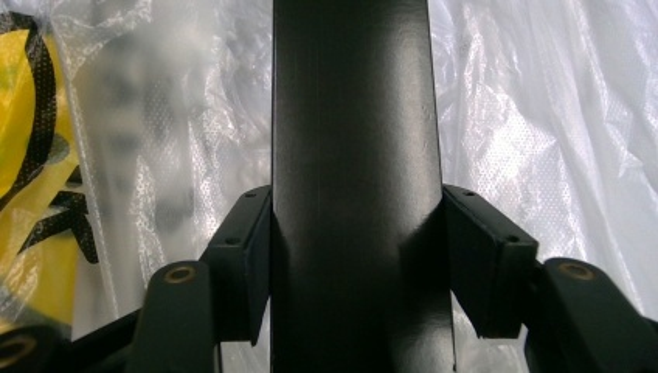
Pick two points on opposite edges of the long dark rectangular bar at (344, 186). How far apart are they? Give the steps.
Physical span ≈ 4.3 cm
Edges: (273, 186), (439, 186)
Apparent span = 439 - 273 = 166 px
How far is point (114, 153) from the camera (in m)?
0.120
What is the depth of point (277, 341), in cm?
8.1
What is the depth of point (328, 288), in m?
0.081
